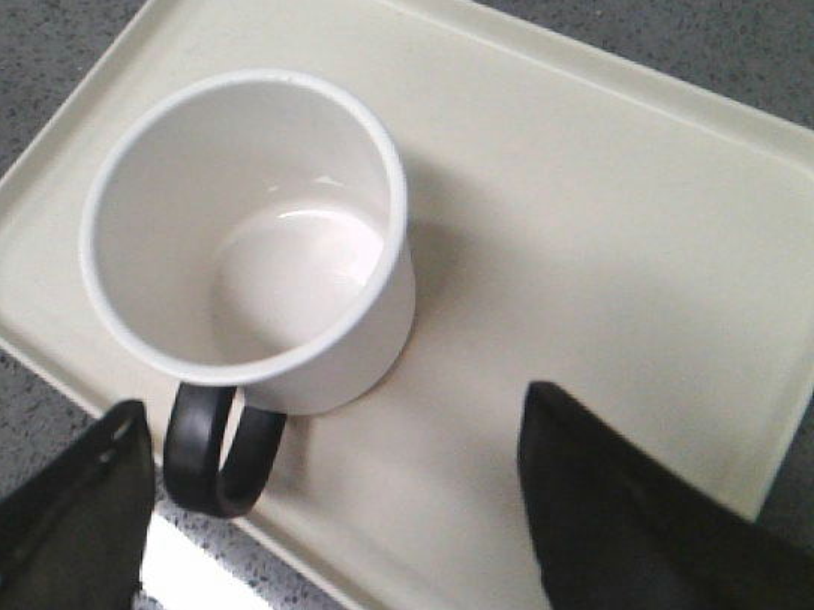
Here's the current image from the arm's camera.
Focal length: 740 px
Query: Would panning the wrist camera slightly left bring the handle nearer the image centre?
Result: yes
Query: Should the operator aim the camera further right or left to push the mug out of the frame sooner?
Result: right
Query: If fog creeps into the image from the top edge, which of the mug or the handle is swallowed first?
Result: the mug
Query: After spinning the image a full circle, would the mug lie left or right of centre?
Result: left
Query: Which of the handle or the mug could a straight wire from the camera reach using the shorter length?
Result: the handle
